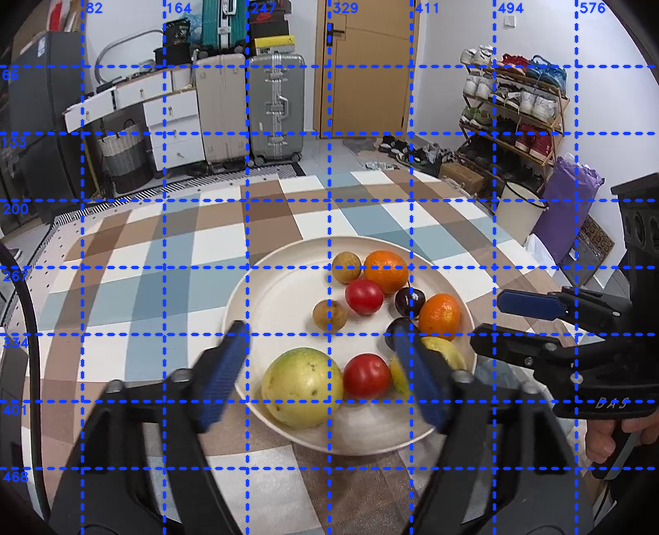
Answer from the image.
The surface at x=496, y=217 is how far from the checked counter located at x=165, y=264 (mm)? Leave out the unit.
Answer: 1636
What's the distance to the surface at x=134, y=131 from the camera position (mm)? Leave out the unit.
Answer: 1479
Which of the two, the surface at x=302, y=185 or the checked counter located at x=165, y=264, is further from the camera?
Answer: surface at x=302, y=185
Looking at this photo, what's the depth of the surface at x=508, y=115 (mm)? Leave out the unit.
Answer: 1302
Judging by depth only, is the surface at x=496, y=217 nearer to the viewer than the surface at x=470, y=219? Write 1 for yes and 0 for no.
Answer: 0
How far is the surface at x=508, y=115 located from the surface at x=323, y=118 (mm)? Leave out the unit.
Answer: 1918
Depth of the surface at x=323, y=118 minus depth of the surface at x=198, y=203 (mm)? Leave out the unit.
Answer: 2083
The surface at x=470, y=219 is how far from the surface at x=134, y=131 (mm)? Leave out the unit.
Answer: 2349
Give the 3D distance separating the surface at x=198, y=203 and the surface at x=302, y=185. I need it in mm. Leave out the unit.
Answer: 207
